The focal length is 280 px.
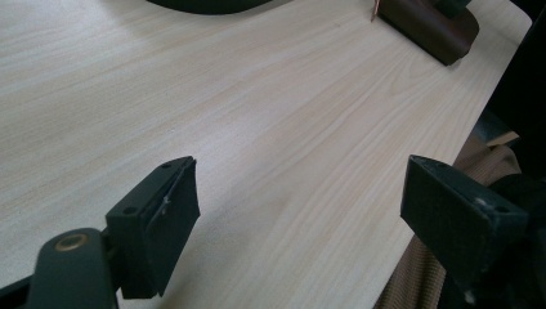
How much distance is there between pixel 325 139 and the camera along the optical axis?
0.186 metres

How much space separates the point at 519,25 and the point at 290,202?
504 mm

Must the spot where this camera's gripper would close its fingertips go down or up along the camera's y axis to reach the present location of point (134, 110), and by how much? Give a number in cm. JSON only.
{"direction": "up", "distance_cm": 3.2}

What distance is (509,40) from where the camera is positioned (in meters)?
0.379

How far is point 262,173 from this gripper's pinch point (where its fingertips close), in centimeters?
4.9

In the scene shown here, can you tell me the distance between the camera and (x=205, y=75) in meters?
0.179

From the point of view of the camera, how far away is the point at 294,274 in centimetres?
13.9

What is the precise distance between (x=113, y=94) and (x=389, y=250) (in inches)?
7.06

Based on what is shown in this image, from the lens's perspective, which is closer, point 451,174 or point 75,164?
point 451,174

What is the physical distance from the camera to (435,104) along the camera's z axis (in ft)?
0.811

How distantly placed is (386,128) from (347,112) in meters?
0.034

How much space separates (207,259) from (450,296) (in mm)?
209

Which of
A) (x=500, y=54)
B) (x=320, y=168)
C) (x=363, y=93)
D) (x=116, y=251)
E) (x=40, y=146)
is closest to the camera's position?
(x=116, y=251)

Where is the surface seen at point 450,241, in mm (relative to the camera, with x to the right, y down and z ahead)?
(48, 24, 76)

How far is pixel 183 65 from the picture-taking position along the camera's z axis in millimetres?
177

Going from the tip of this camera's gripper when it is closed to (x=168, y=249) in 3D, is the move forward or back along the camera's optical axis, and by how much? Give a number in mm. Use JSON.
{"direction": "back", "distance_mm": 39}

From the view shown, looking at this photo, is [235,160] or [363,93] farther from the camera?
[363,93]

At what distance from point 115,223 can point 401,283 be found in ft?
0.734

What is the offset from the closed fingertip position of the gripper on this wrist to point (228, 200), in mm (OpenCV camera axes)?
(-33, 16, 32)

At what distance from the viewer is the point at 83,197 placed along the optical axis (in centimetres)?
12.4

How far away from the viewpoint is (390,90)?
9.27 inches

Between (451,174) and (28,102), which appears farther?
(28,102)

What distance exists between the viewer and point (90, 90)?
0.149 metres

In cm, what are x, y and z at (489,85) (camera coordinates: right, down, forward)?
(23.3, -7.4, 29.8)

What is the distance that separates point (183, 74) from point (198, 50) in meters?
0.024

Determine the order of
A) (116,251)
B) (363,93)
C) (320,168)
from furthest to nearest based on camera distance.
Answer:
(363,93)
(320,168)
(116,251)

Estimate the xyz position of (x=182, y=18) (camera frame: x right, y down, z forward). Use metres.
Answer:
(-0.064, -0.096, 0.196)
